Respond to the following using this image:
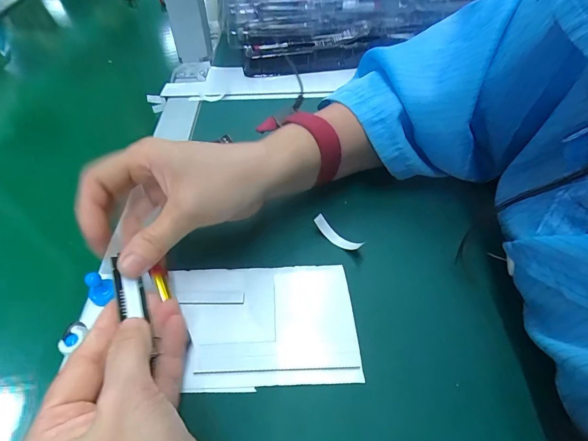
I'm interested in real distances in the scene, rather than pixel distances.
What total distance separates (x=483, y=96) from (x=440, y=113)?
0.03m

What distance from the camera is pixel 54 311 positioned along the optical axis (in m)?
0.80

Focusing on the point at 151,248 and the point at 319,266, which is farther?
the point at 319,266

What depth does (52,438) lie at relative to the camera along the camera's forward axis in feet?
0.42

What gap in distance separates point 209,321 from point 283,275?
59 mm

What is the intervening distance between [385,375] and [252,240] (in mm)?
130

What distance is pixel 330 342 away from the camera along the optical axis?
215mm

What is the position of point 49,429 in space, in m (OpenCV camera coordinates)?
(-0.098, 0.083, 0.132)

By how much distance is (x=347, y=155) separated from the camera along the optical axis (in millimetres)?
263

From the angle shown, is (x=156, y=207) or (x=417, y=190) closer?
(x=156, y=207)

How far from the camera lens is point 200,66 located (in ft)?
1.48

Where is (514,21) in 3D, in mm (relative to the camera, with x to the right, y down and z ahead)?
(134, -121, 222)

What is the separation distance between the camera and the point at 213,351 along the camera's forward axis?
0.21 metres

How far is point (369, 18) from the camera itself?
445 millimetres

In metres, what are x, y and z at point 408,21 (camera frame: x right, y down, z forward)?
(0.144, -0.251, 0.453)

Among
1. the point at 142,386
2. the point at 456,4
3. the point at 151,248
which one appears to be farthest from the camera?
the point at 456,4

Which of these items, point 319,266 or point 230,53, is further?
point 230,53

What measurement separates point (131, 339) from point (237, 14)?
15.10 inches

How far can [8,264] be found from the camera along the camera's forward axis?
708 millimetres

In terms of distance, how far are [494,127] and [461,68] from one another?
46 millimetres

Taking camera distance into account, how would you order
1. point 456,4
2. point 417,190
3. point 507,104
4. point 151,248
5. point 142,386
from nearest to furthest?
point 142,386 < point 151,248 < point 507,104 < point 417,190 < point 456,4

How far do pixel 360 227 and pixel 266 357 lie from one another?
125mm

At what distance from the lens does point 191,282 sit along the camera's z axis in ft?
0.79
